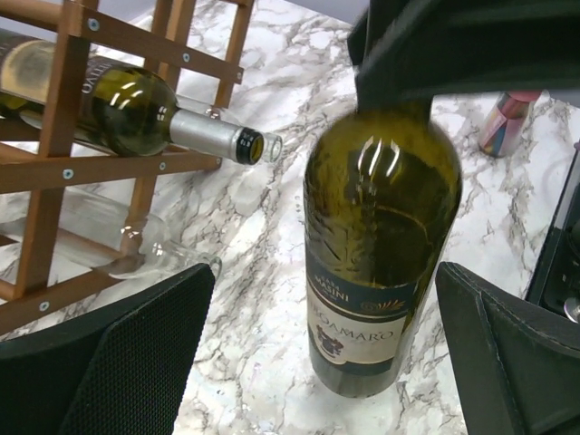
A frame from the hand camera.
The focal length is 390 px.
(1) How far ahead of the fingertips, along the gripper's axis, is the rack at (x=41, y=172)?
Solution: About 11.2 cm
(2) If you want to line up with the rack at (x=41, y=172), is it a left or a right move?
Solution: Left
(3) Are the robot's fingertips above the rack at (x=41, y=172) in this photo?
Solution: No
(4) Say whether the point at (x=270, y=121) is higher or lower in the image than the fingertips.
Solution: Higher
